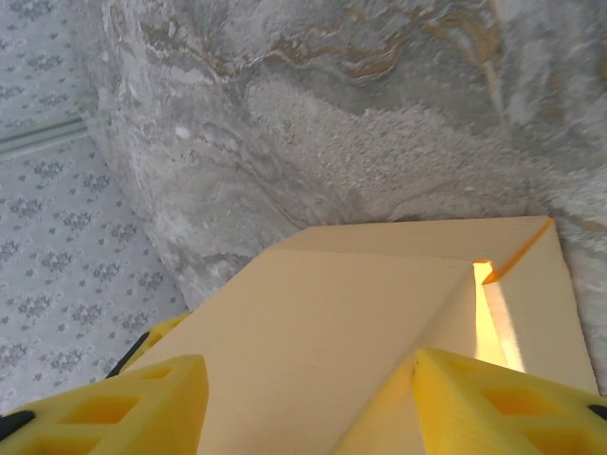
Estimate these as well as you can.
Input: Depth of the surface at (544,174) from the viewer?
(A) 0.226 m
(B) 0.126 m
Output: B
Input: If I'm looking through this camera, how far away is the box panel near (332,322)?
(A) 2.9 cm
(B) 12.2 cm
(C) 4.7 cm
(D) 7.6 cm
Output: B
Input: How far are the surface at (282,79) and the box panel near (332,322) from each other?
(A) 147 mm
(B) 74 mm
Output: A
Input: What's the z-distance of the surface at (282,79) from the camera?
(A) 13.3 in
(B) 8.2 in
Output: B
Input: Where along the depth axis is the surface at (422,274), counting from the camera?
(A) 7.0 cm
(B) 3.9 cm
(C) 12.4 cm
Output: C
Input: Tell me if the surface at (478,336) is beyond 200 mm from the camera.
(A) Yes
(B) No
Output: B
